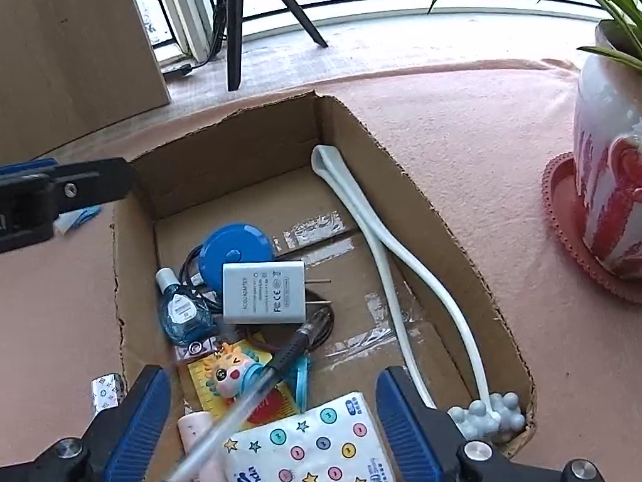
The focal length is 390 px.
Does the width of the charger exceed 10cm?
No.
Now determine: the blue round tape measure or the cardboard box at column 243, row 168, which is farther from the camera?
The cardboard box, I'd say.
Tell me how far into the scene the charger sits, measured from the camera. I need it in cm.
It's about 20.5cm away.
